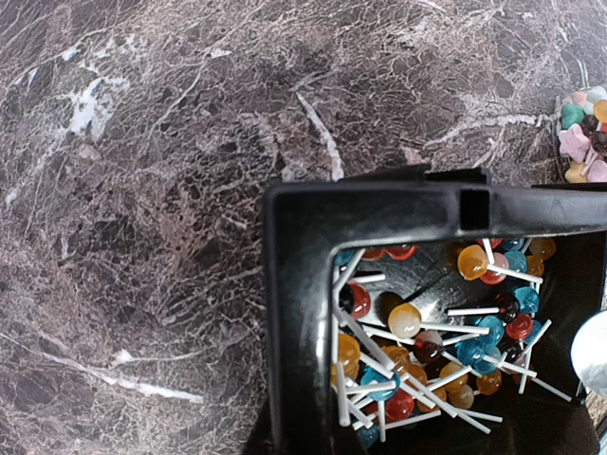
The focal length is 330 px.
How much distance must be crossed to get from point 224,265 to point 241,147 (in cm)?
4.9

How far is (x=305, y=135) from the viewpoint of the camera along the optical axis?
135 mm

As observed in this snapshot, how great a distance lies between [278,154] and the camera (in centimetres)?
13.4

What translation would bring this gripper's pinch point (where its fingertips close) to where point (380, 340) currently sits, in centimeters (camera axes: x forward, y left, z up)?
(3.7, -3.4, 0.7)

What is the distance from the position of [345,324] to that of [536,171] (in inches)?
6.05

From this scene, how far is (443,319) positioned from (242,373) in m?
0.095

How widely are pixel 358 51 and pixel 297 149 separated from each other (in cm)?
5.8

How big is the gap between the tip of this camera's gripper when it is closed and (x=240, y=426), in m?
0.068

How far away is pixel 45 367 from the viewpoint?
0.119 metres

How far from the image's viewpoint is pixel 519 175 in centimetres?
15.6

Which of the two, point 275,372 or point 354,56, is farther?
point 354,56

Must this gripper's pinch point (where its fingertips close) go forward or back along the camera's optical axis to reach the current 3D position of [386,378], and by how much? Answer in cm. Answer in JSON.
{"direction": "forward", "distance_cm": 2.1}

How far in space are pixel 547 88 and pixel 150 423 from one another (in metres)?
0.309

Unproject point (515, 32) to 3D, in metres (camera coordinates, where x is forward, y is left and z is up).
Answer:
(0.153, -0.145, 0.129)

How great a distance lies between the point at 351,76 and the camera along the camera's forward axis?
13.7 centimetres

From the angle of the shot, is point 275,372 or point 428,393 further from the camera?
point 428,393

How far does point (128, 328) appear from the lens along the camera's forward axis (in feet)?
0.415

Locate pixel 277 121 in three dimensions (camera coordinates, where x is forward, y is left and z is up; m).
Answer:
(0.133, 0.008, 0.045)

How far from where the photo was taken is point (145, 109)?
123mm

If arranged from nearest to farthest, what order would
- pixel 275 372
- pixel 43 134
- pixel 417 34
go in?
pixel 275 372 → pixel 43 134 → pixel 417 34

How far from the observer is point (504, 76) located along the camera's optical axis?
152 millimetres

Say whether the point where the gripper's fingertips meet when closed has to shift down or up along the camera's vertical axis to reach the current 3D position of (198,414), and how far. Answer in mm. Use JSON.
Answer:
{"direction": "down", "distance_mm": 35}

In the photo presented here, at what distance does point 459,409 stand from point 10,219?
234mm

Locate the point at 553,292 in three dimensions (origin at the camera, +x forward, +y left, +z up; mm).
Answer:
(138, -142, -35)

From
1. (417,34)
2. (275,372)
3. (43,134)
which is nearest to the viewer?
(275,372)

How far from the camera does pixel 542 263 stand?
5.23 inches
